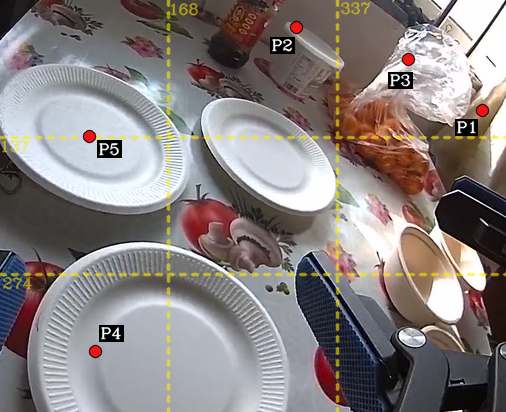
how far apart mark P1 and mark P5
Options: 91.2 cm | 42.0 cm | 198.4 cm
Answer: 91.2 cm
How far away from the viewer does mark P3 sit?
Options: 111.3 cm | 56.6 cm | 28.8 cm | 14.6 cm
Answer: 56.6 cm
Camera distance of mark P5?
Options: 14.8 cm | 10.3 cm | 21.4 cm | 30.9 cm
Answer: 30.9 cm
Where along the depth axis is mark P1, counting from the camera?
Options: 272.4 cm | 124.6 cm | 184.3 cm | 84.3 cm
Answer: 84.3 cm
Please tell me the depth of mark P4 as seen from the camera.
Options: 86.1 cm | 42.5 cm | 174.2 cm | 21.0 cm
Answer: 21.0 cm
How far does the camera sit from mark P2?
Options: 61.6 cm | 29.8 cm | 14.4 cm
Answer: 61.6 cm
